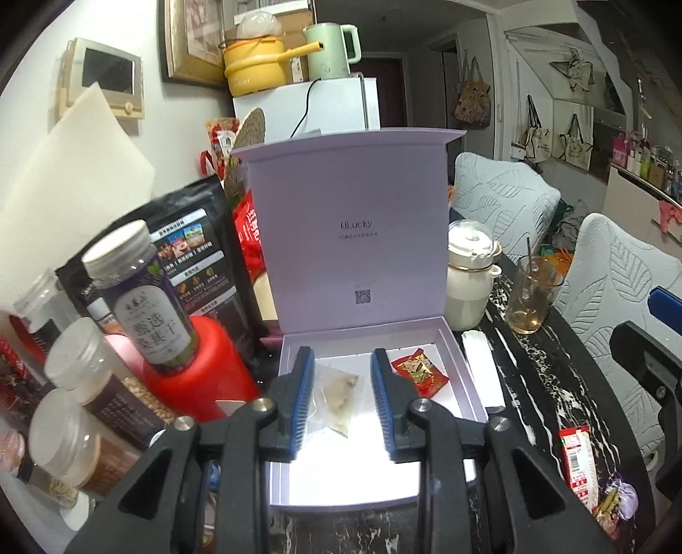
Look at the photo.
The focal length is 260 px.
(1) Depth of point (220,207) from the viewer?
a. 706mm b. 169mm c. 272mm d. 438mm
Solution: c
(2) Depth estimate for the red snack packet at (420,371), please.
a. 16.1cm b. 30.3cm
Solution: b
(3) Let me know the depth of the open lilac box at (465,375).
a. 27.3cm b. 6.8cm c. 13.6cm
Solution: a
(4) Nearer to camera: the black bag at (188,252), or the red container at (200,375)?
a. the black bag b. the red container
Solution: b
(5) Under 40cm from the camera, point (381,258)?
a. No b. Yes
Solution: b
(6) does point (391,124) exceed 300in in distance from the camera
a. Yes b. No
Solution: b
